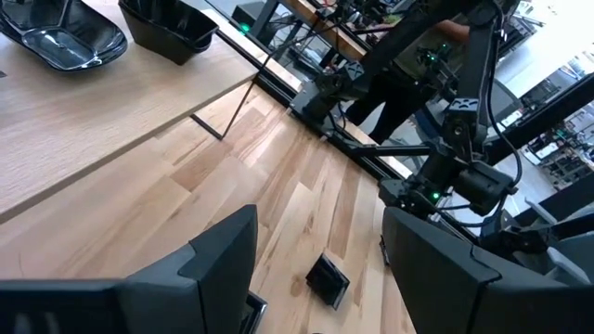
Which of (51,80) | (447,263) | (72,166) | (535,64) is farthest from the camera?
(535,64)

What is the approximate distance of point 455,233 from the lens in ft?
2.710

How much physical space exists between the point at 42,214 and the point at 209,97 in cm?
21.2

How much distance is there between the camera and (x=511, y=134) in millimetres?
625

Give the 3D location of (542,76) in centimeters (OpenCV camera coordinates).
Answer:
(311.1, -118.7, 379.5)

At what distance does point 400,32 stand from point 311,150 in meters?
0.302

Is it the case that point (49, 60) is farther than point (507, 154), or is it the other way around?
point (507, 154)

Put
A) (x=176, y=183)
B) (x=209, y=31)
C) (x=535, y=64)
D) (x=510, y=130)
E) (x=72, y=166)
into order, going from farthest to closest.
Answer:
(x=535, y=64), (x=510, y=130), (x=176, y=183), (x=209, y=31), (x=72, y=166)

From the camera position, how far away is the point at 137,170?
1.330ft

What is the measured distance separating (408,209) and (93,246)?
1.545ft

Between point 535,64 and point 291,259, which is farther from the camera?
point 535,64

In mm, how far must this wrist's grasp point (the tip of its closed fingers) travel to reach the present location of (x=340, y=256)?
442

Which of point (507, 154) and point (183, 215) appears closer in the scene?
point (183, 215)

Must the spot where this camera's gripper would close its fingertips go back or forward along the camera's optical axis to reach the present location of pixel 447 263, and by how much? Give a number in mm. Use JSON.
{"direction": "back", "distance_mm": 40}

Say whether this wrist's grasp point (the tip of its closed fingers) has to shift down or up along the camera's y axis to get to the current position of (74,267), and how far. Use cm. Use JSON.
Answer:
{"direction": "down", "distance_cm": 7.9}

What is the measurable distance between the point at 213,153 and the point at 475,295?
485 mm

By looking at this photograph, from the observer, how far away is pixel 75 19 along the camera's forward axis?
0.887 feet

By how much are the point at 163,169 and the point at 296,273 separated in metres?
0.247

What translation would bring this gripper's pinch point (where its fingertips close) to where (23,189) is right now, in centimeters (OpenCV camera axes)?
(-17.8, -0.7, 7.2)

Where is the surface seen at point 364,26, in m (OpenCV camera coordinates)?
(0.355, -0.776, 1.623)

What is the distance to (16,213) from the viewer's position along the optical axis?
0.585ft

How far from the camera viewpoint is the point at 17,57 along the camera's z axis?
0.754ft

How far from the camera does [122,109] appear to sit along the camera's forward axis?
0.856ft

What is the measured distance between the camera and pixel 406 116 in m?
2.147

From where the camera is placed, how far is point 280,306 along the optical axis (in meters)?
0.400

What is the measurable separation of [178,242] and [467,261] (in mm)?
367

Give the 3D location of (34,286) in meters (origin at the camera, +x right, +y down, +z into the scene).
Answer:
(-0.030, 0.013, 0.034)
